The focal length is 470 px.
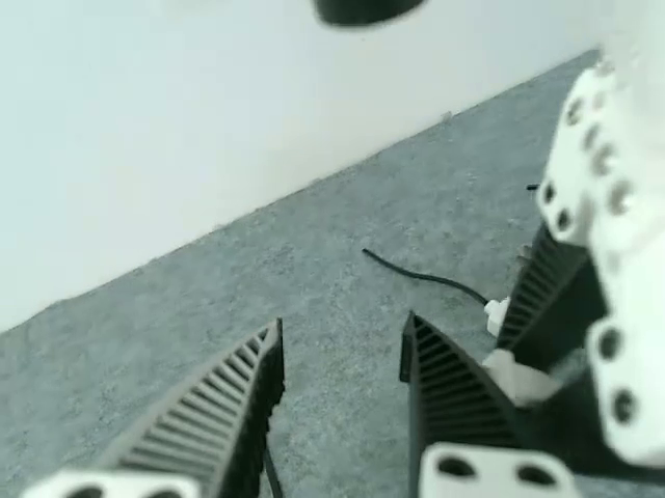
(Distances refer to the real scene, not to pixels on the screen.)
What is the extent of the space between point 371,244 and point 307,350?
0.13m

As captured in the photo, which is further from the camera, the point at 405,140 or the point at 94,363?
the point at 405,140

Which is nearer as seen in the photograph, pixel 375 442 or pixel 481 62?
pixel 375 442

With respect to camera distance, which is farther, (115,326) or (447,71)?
(447,71)

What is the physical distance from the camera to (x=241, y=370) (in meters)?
0.10

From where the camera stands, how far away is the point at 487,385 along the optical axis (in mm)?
97

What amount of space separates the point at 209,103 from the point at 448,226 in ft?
0.84

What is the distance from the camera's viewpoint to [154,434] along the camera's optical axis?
83 millimetres

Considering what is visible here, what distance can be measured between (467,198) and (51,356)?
1.379 feet

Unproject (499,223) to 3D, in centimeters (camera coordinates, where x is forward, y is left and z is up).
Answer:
(43.5, -15.7, 2.5)

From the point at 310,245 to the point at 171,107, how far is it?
182mm

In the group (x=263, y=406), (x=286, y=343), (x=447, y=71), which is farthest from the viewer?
(x=447, y=71)

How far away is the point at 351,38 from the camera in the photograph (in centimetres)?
48.3

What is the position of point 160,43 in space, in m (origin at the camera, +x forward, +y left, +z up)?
(0.401, 0.145, 0.177)

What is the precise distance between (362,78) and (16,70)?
1.050ft

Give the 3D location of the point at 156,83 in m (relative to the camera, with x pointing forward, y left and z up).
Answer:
(0.417, 0.154, 0.148)

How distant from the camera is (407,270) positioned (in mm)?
416

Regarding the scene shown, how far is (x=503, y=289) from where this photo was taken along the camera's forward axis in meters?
0.38

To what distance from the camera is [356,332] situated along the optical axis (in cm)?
37.7

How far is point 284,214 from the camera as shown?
20.35 inches

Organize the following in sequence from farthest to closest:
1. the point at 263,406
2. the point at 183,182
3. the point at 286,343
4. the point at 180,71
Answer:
the point at 183,182
the point at 180,71
the point at 286,343
the point at 263,406

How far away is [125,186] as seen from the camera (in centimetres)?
45.1

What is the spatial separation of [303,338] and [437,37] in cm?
37.5
